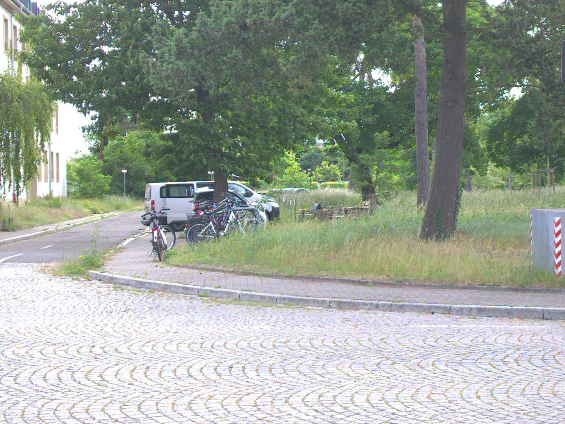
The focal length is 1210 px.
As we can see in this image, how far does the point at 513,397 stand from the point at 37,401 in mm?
3376

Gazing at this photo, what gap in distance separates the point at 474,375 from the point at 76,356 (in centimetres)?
364

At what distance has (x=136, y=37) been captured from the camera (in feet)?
114

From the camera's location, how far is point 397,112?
195 feet

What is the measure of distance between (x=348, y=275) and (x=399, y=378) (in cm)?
913

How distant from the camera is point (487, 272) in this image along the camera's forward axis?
17.5 meters

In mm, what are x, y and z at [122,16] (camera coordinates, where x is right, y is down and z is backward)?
(-4864, -5901, -36897)

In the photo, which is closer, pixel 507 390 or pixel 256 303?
pixel 507 390

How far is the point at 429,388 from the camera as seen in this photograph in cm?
904

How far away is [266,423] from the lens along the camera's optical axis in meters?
7.73

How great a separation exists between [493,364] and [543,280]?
6984 millimetres

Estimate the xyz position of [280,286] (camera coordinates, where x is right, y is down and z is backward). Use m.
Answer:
(-0.03, 1.12, -18.35)

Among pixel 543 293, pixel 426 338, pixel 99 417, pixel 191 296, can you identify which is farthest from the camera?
pixel 191 296

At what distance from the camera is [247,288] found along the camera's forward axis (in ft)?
59.5

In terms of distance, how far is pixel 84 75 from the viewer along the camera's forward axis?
3793 cm

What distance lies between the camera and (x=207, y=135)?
120ft

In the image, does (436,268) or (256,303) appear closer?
(256,303)

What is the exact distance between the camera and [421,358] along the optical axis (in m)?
10.4

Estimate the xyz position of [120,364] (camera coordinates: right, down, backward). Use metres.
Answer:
(-1.38, 1.28, -10.31)

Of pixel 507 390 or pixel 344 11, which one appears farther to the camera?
pixel 344 11

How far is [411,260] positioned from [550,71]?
632 cm

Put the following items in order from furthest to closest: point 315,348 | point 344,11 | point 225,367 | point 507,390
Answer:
point 344,11
point 315,348
point 225,367
point 507,390

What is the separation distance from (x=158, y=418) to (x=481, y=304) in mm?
8304
